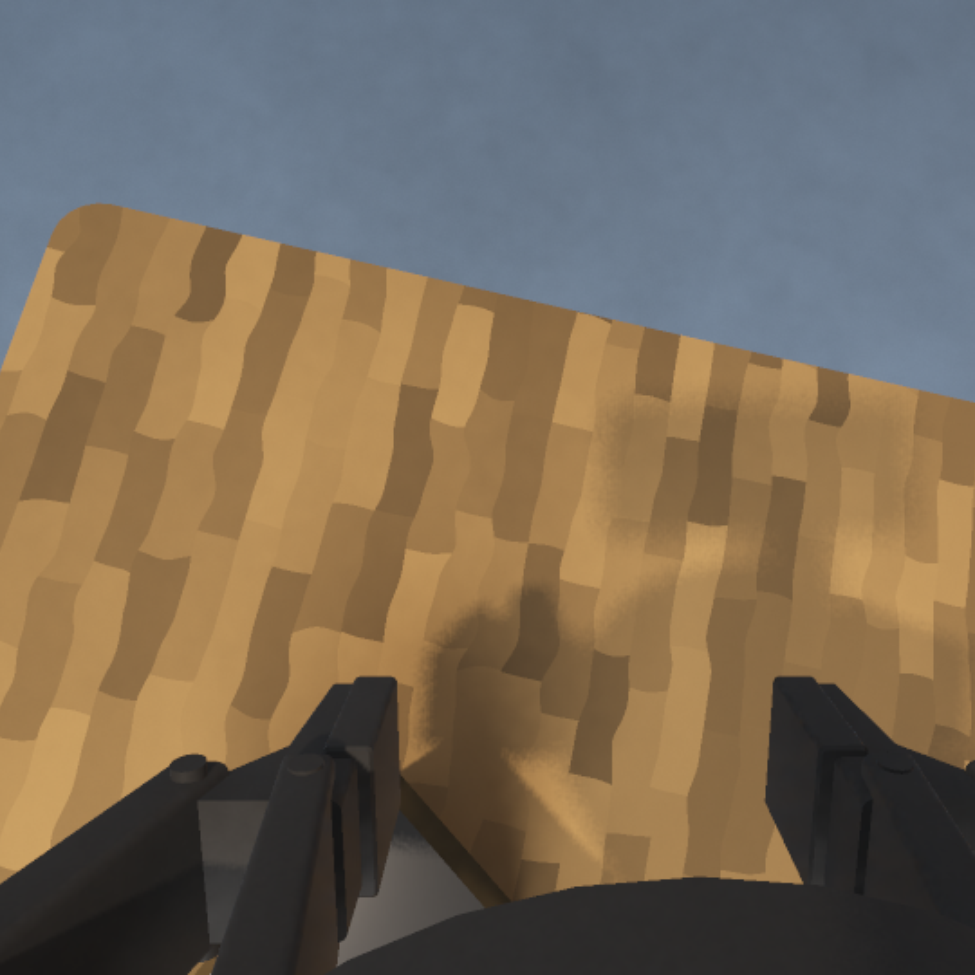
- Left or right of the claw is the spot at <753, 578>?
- Right
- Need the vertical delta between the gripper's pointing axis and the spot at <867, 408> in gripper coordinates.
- Up: 1 in
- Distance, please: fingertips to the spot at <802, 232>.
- 12 in
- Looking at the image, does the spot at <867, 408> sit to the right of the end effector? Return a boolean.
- True
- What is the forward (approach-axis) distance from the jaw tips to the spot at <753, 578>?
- 8 in
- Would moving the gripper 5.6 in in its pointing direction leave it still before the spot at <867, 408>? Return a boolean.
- True
